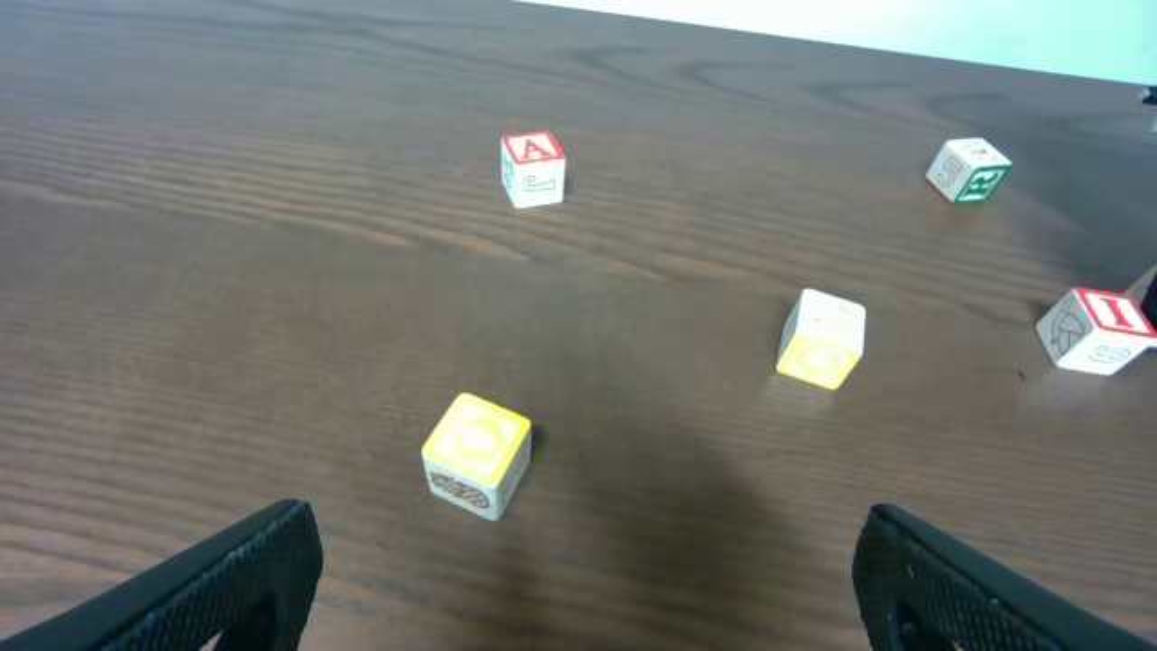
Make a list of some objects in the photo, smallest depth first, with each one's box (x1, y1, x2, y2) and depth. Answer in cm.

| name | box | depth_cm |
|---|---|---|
| yellow alphabet block | [421, 392, 531, 521] | 20.4 |
| yellow alphabet block | [776, 289, 866, 389] | 25.8 |

